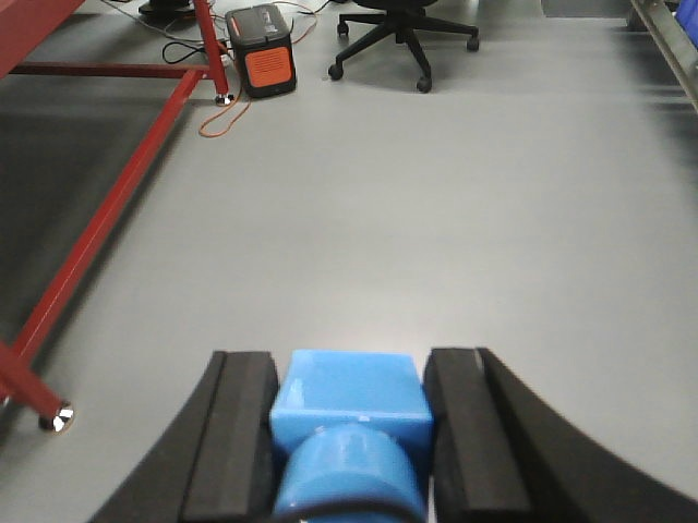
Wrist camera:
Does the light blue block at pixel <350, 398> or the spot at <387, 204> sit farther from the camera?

The spot at <387, 204>, it's more distant.

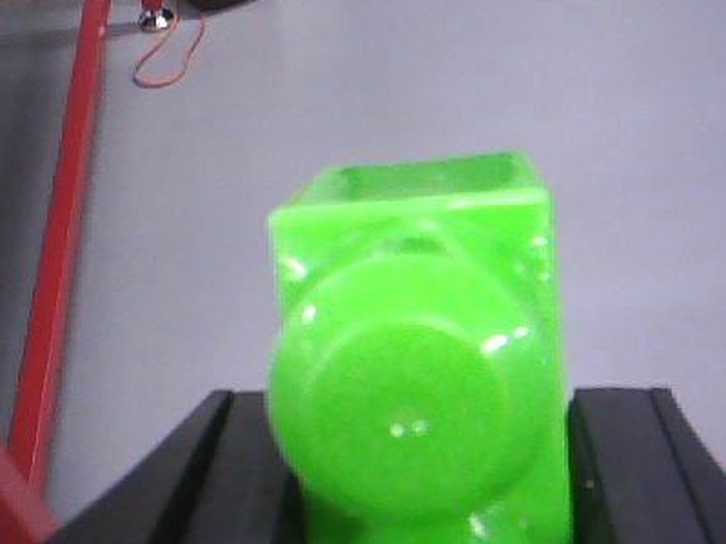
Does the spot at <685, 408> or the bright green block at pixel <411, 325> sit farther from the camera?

The spot at <685, 408>, it's more distant.

